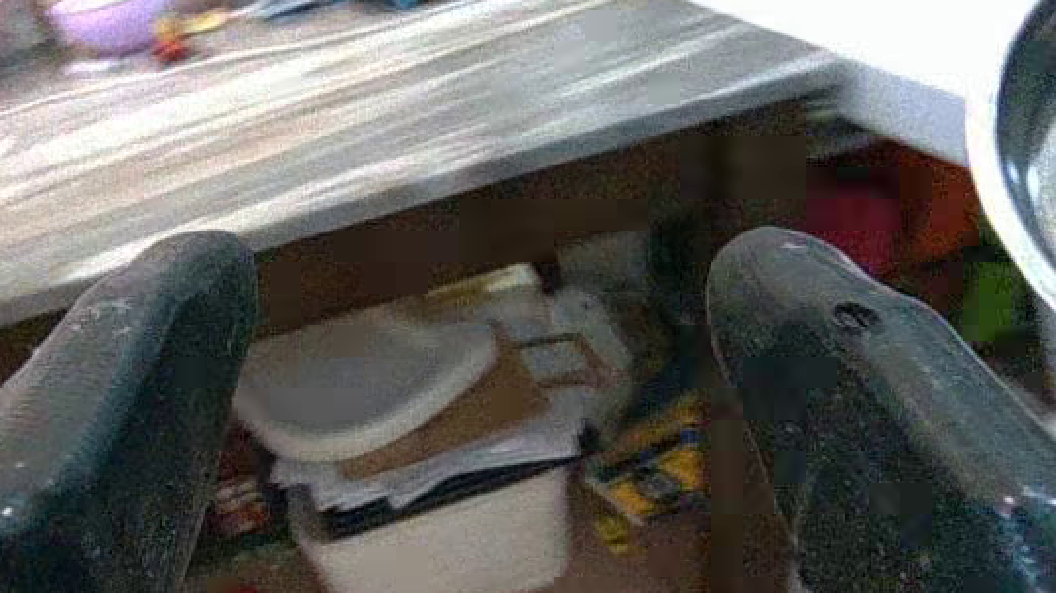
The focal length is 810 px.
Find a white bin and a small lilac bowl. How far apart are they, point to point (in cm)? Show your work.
White bin: at (412, 574), depth ≈ 90.7 cm
Small lilac bowl: at (109, 18), depth ≈ 81.1 cm
Difference in the image plane ≈ 67.5 cm
Depth difference = 90.7 − 81.1 = 9.6 cm
Total distance = √(difference in the image plane² + depth difference²) = √(67.5² + 9.6²) = 68.2 cm
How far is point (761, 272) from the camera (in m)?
0.088
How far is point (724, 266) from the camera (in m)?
0.097
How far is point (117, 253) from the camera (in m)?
0.429
